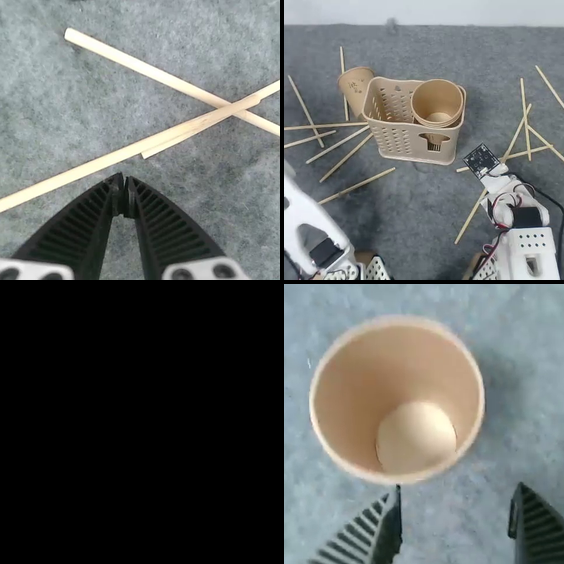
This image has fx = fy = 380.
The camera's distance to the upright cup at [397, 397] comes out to 25.3cm.
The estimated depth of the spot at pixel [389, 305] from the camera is 27.5cm.
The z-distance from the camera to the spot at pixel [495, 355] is 26.0cm.
